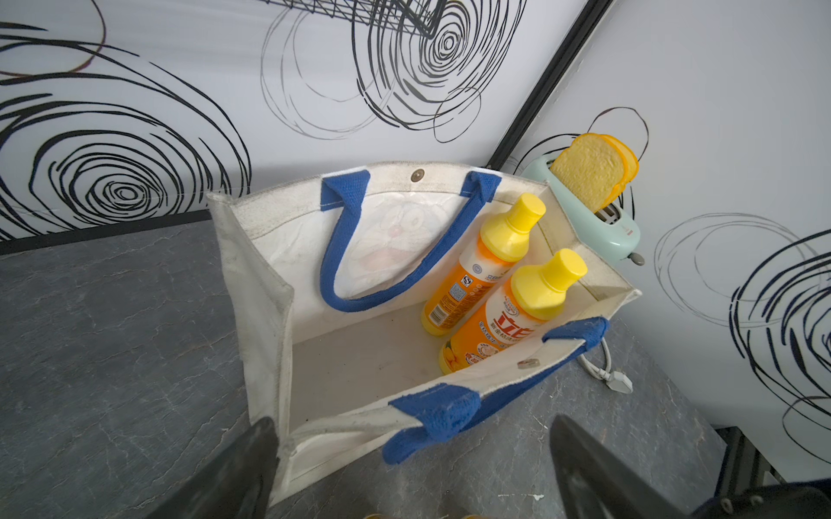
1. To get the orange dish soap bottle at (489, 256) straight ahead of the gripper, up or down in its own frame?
For pointing at the orange dish soap bottle at (489, 256), the required vertical shift in the gripper frame is down.
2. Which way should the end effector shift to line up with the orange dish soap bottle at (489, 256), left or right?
Hmm, right.
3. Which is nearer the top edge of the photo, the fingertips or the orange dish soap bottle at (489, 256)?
The orange dish soap bottle at (489, 256) is closer to the top edge than the fingertips.
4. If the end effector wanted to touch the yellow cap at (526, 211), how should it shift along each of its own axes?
Shift 4.2 inches to the right, 0.2 inches up and 7.8 inches forward.
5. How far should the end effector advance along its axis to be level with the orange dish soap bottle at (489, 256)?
Looks like 8.4 inches.
